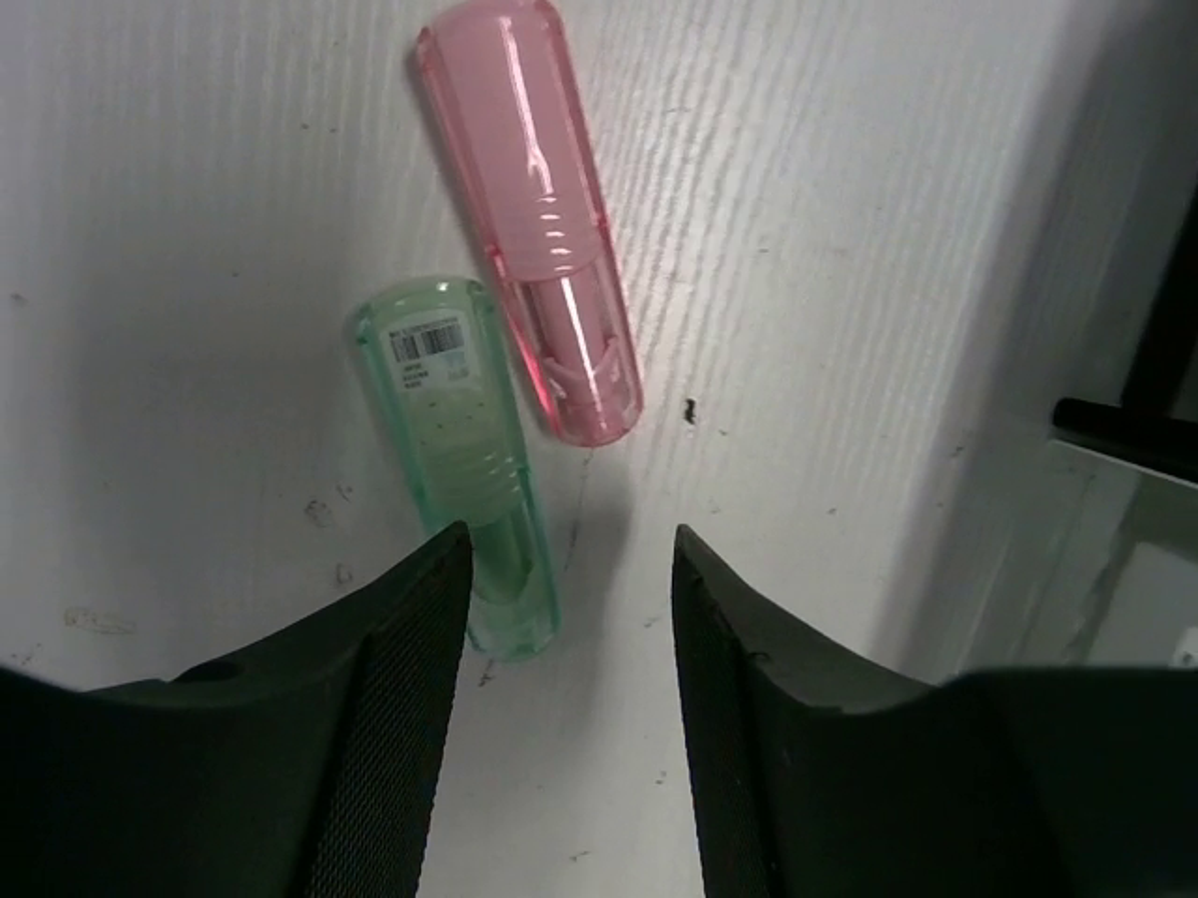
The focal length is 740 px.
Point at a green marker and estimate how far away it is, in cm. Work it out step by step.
Location: (431, 341)
Edges: (410, 489), (525, 449)
Size in pixels = √((525 - 410)² + (489 - 449)²) = 122 px
Actual size ≈ 2.5 cm
Distance = focal length × actual size / size in pixels = 740 × 2.5 / 122 = 15.2 cm
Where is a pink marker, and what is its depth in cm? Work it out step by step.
Location: (496, 73)
Edges: (480, 236), (603, 205)
Size in pixels = √((603 - 480)² + (236 - 205)²) = 127 px
Actual size ≈ 2.4 cm
Distance = focal length × actual size / size in pixels = 740 × 2.4 / 127 = 14.0 cm
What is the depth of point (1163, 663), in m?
0.157
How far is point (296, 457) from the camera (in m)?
0.153
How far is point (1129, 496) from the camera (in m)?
0.182
